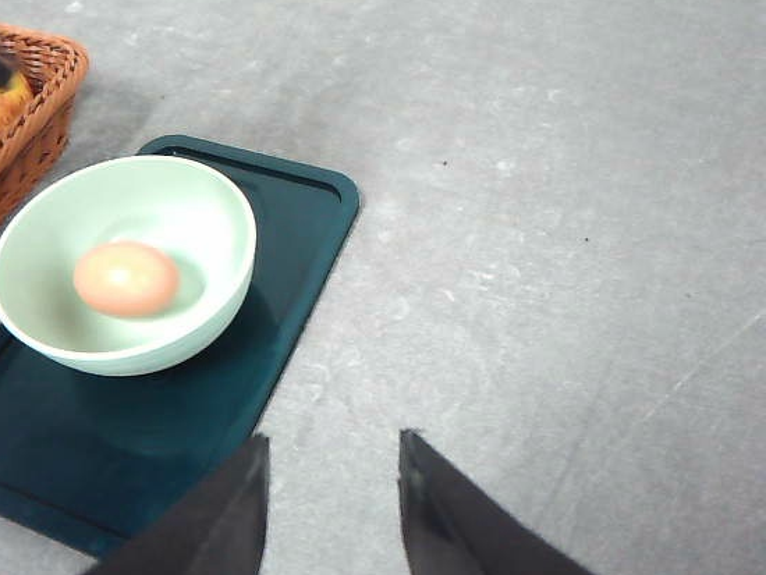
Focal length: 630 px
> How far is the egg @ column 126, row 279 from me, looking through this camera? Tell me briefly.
Relative to the camera, the egg @ column 126, row 279 sits at a depth of 33.3 centimetres.
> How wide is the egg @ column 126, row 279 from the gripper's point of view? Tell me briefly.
The span of the egg @ column 126, row 279 from edge to edge is 5.4 centimetres.
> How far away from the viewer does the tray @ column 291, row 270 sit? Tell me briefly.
Looking through the camera, the tray @ column 291, row 270 is about 38.5 centimetres away.
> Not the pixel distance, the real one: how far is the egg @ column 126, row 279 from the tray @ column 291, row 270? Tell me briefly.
Going straight from the egg @ column 126, row 279 to the tray @ column 291, row 270 covers 9.9 centimetres.
